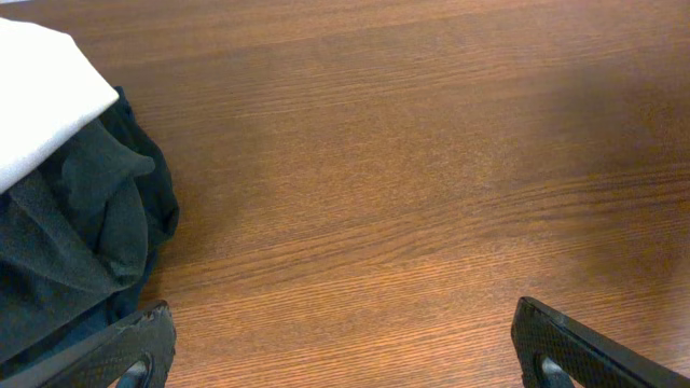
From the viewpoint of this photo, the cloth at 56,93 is 190 mm away.
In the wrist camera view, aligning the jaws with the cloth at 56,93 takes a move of 158 mm left and 39 mm up.
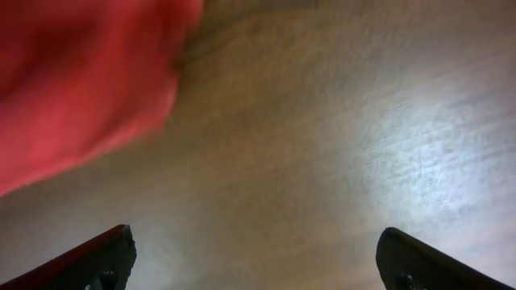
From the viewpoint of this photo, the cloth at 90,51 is 183 mm away.
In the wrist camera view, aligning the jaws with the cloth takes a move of 117 mm left and 55 mm up.
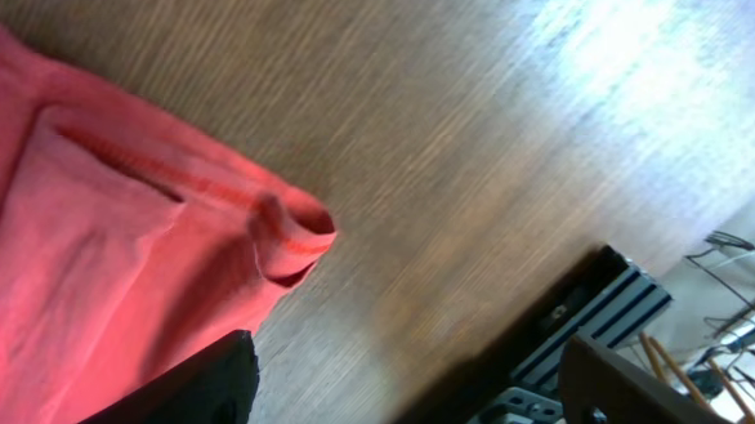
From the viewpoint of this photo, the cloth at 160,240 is 184 mm away.
